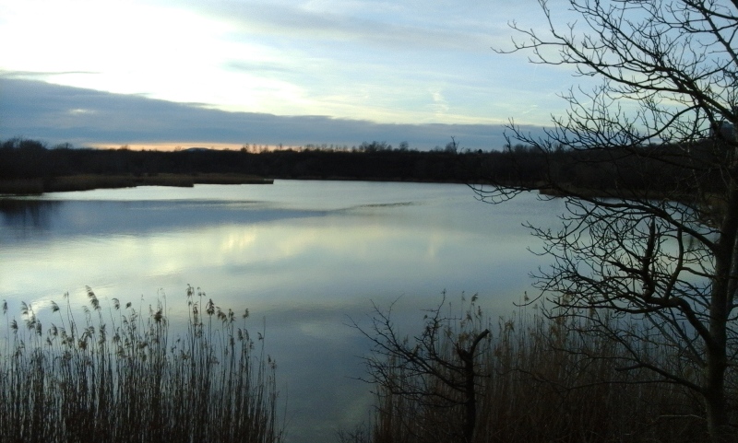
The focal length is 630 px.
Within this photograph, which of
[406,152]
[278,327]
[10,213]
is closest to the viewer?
[278,327]

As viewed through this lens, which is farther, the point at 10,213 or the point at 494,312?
the point at 10,213

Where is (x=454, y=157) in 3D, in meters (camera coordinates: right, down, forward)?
(0.40, -0.30, 2.96)

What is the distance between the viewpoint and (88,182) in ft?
105

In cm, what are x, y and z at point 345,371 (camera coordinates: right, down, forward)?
(-21, 136, 569)

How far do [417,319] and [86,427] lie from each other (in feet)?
12.7

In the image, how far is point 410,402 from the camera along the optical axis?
4348 millimetres

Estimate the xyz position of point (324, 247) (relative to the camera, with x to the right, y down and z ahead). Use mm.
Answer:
(-921, 532, 12945)

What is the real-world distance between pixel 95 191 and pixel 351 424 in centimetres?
2899

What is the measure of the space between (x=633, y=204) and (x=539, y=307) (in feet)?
14.9

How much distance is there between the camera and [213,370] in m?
4.85

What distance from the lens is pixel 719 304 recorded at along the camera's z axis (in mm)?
2449

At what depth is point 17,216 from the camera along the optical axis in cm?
1739

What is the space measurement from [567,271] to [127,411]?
3137mm

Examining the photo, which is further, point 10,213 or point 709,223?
point 10,213

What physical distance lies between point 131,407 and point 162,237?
10226mm

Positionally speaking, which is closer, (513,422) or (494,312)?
(513,422)

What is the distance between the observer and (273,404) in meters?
4.51

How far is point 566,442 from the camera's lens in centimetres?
414

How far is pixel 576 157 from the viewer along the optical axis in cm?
294

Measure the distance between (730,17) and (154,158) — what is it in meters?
60.6

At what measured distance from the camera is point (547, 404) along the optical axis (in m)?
4.31

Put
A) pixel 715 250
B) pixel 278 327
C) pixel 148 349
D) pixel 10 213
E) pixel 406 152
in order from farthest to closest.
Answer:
pixel 406 152, pixel 10 213, pixel 278 327, pixel 148 349, pixel 715 250
